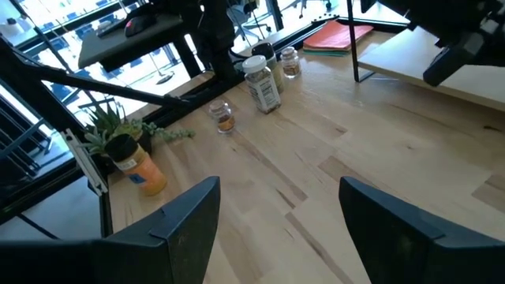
Query: Sideways adjustment for the long narrow shelf board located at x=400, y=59? No need to be exact.
Result: 24 centimeters right
Query: Along the approach direction, how far is the long narrow shelf board past the fingertips? No need to be exact.
Result: 37 centimeters
